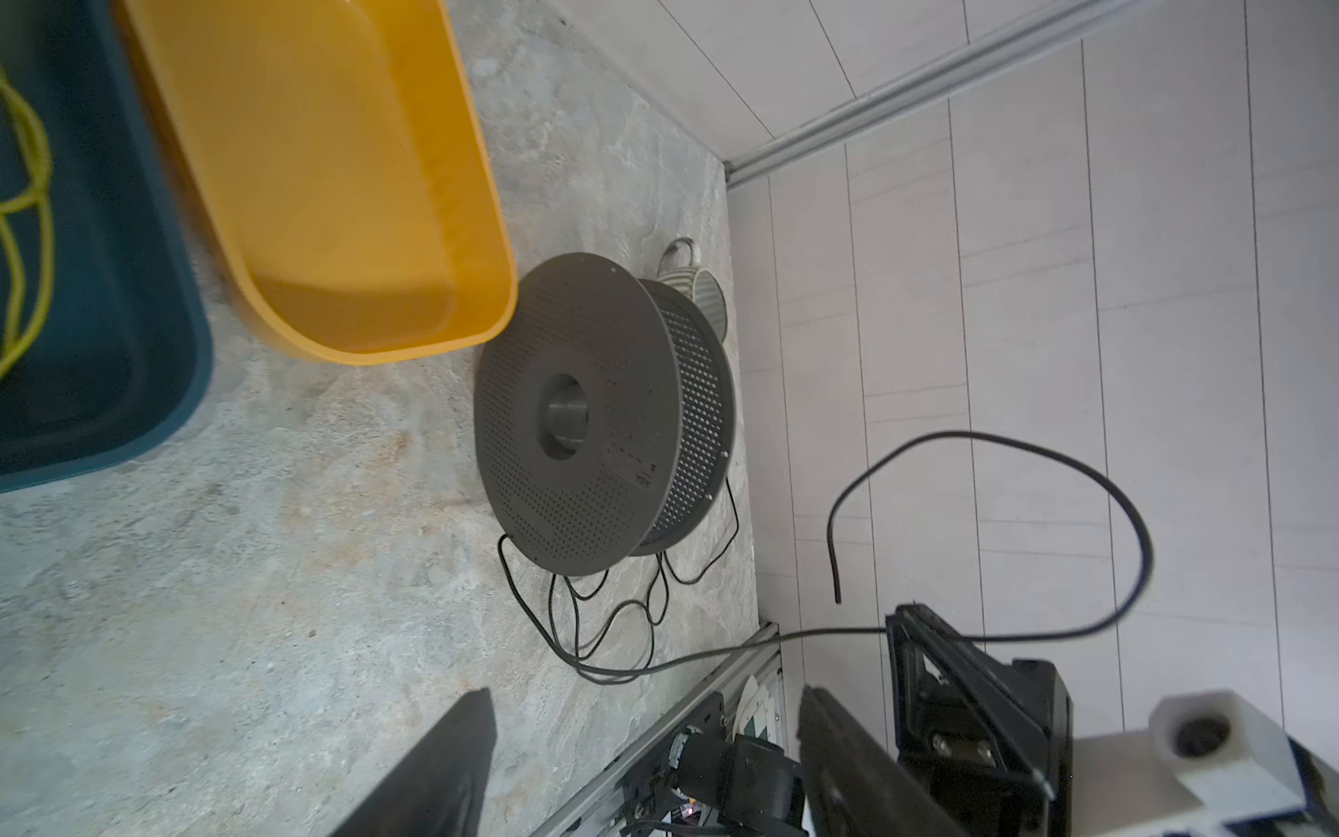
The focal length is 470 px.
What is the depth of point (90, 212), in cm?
21.8
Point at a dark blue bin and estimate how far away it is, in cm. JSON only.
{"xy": [109, 379], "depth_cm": 22.1}
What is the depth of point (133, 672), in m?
0.225
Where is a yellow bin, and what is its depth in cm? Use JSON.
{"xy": [318, 102], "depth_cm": 29.8}
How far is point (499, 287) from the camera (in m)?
0.340
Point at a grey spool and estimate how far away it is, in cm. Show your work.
Position in the image: (602, 390)
Edges: (533, 560), (665, 288)
Size in the image = √((665 - 533)² + (560 - 288)²) = 302 px
True size ≈ 19.9 cm
Depth = focal length × true size / size in the image = 470 × 19.9 / 302 = 31.0 cm
